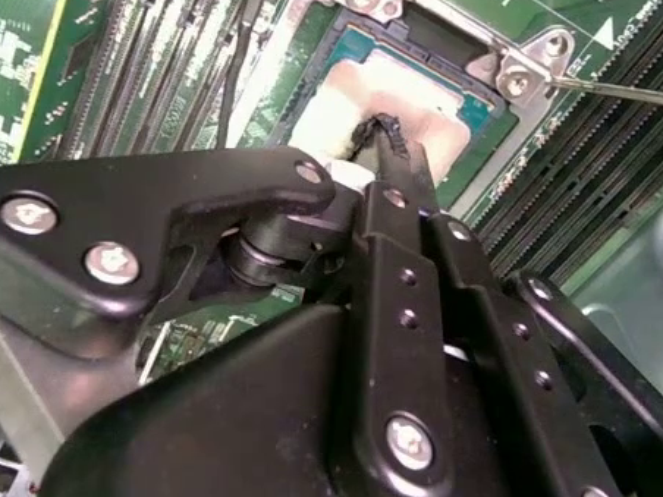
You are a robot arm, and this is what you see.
Which is farther from the spot the photo was taken from, the spot at (277,245) or the spot at (468,390)? Tell me briefly. Looks like the spot at (277,245).
Give an estimate of the distance between the spot at (253,318) and the spot at (346,97). (in millimeters) Answer in a sentence. The distance is about 95 millimeters.
Any idea how far the spot at (464,446) is from the spot at (277,245) in millimeters? Answer in a sentence. They're about 52 millimeters apart.
Okay, the spot at (101,283) versus the spot at (346,97): which one's closer to the camera? Tell me briefly. The spot at (101,283), by the look of it.
Tell me how far it is between the spot at (468,390) and the spot at (11,247). (in millimeters) Answer in a sentence. The distance is about 66 millimeters.
Quick sanity check: the spot at (464,446) more than 51 millimeters out from the camera? (Y/N) Y
